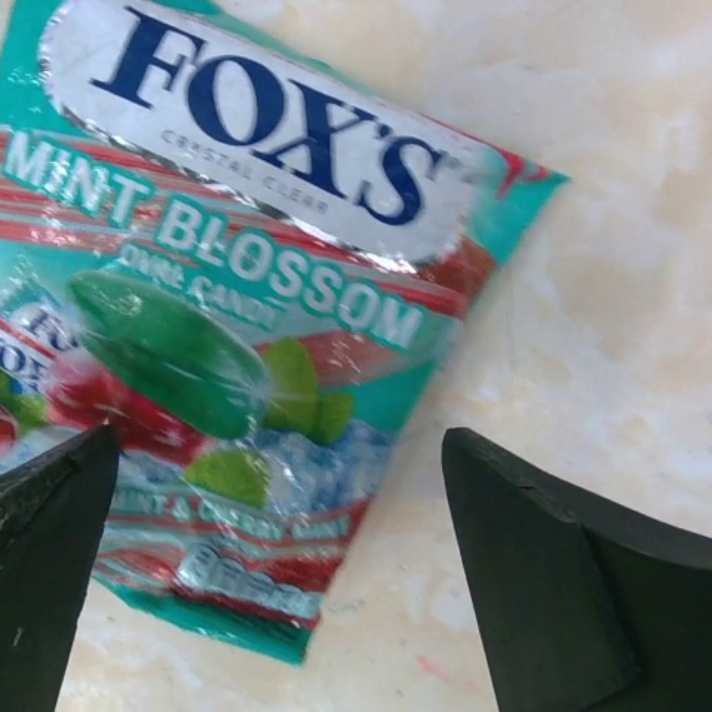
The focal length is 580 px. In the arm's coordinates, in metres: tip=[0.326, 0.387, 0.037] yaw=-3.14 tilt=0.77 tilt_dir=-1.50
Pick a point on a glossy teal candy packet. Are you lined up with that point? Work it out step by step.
Glossy teal candy packet: at (227, 255)
Going straight down, the gripper lands at: (280, 439)
Offset right in the image ≈ -0.010 m
Offset up in the image ≈ 0.045 m
Image right, in the arm's axes = (cos(yaw), sin(yaw)) = (cos(-3.14), sin(-3.14)) = (-1.000, -0.002)
Image up, in the arm's axes = (-sin(yaw), cos(yaw)) = (0.002, -1.000)
Move = offset right × image right + offset up × image up = -0.010 × (-1.000, -0.002) + 0.045 × (0.002, -1.000) = (0.010, -0.045) m
Goal = tip + move = (0.326, 0.387) + (0.010, -0.045) = (0.336, 0.342) m
Distance to move = √(0.010² + (-0.045)²) = 0.046 m
Lined up (within 0.02 m)? 0.046 ≥ 0.02, so no
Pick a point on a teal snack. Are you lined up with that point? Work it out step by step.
Teal snack: at (157, 341)
Going straight down, the gripper lands at: (280, 439)
Offset right in the image ≈ -0.026 m
Offset up in the image ≈ 0.026 m
Image right, in the arm's axes = (cos(yaw), sin(yaw)) = (cos(-3.14), sin(-3.14)) = (-1.000, -0.002)
Image up, in the arm's axes = (-sin(yaw), cos(yaw)) = (0.002, -1.000)
Move = offset right × image right + offset up × image up = -0.026 × (-1.000, -0.002) + 0.026 × (0.002, -1.000) = (0.026, -0.026) m
Goal = tip + move = (0.326, 0.387) + (0.026, -0.026) = (0.352, 0.361) m
Distance to move = √(0.026² + (-0.026)²) = 0.037 m
Lined up (within 0.02 m)? 0.037 ≥ 0.02, so no
